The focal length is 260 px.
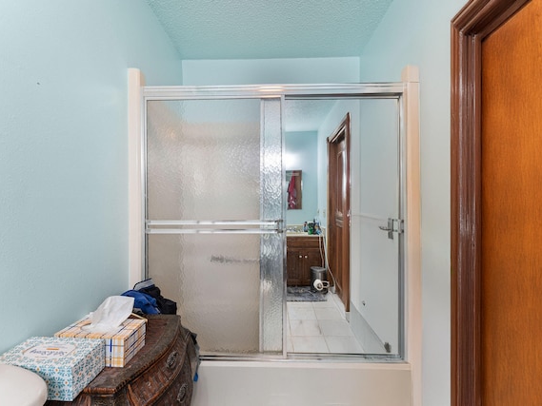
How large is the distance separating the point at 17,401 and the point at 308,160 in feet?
13.4

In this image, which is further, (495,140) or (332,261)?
(332,261)

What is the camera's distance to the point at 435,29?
1275mm

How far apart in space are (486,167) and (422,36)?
32.6 inches

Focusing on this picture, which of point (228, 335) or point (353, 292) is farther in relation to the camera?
point (353, 292)

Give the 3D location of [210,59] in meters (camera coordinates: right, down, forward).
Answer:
(-0.62, -1.45, 2.58)

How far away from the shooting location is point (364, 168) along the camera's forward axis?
7.33ft

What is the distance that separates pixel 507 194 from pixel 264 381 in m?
1.51

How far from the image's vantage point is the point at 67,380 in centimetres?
70

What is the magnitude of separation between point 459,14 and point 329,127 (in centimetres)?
247

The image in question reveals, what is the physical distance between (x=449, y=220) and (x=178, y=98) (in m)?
1.64

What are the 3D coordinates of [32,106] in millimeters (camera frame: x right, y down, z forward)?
(-825, -333, 869)

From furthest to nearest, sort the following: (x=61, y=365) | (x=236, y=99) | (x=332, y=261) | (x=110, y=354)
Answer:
(x=332, y=261), (x=236, y=99), (x=110, y=354), (x=61, y=365)

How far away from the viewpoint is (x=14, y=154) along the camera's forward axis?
0.81 metres

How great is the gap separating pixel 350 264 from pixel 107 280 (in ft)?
7.08

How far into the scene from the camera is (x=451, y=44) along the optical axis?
1127 millimetres

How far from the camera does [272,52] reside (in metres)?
2.46

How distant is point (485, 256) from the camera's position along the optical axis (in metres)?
1.06

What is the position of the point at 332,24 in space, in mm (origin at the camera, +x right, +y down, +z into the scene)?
(482, -1403, 2037)

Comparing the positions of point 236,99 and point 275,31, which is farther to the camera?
point 275,31

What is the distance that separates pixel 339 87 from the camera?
5.20 ft

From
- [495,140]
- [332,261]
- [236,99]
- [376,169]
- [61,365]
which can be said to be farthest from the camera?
[332,261]

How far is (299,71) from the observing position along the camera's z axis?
102 inches
